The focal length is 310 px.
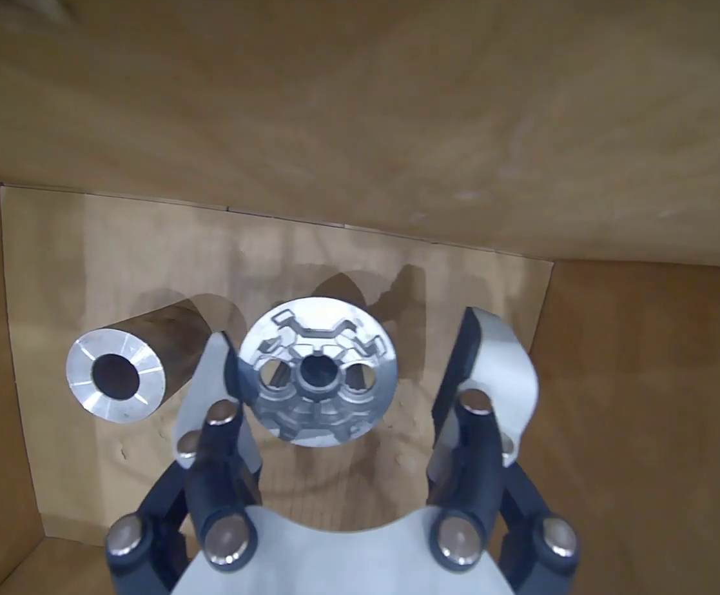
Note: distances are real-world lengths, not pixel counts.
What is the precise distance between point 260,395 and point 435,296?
0.102 meters

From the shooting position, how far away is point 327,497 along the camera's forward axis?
0.181m

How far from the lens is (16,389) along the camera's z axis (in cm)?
16.1

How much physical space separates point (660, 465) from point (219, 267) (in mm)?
199

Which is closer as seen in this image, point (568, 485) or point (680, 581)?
point (680, 581)

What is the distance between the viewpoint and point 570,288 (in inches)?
6.11

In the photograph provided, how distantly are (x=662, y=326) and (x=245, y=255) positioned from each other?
0.178 meters

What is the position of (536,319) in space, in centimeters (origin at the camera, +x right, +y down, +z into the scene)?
(9.8, 1.5, 17.3)

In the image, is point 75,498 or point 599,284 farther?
point 75,498

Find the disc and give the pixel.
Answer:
(320,373)

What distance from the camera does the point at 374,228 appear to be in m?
0.154

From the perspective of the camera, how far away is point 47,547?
0.556 ft

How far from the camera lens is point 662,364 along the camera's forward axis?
105mm

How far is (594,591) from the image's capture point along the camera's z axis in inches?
4.33

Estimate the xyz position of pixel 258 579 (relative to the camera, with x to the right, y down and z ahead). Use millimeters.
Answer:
(-19, 51, 52)

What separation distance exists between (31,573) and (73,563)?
0.022m

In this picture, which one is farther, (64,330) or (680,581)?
(64,330)

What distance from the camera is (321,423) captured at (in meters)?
0.105
